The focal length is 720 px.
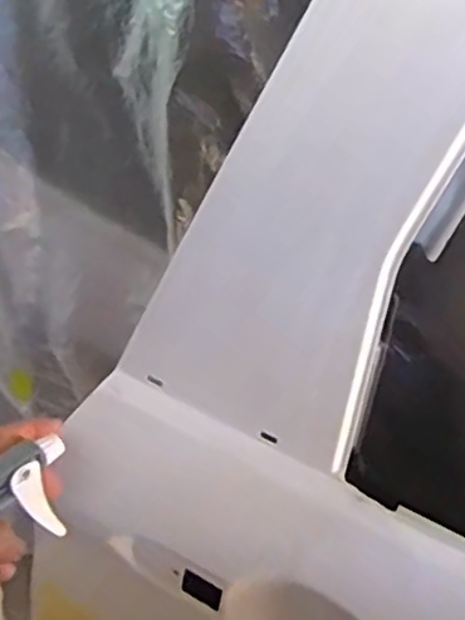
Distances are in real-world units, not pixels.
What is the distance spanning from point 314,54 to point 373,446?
32.5 centimetres

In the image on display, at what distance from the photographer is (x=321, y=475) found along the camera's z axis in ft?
1.592

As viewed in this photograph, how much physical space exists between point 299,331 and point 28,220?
0.312 metres

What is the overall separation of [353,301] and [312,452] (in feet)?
0.390

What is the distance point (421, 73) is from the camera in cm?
35.7

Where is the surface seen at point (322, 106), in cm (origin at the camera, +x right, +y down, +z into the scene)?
(4.9, -11.2, 38.3)

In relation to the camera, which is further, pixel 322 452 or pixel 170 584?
pixel 170 584

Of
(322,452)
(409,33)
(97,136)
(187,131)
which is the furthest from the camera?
(97,136)

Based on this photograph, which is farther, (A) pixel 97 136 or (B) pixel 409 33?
(A) pixel 97 136

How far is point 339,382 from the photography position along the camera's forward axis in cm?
45.1

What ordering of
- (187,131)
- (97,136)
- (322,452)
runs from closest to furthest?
(322,452), (187,131), (97,136)

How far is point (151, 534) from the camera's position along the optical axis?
0.545 meters

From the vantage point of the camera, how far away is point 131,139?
1.975 ft

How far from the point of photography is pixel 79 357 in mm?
638

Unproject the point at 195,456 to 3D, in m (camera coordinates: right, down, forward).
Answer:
(-0.025, 0.104, 0.530)

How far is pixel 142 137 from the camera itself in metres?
0.594

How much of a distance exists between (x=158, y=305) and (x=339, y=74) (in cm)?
20.2

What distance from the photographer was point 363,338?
427mm

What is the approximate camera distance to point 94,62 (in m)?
0.600

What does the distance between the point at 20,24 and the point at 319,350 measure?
0.398 meters

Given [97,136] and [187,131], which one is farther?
[97,136]

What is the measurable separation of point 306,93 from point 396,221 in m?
0.086

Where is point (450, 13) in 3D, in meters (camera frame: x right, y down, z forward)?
(0.109, -0.148, 0.342)
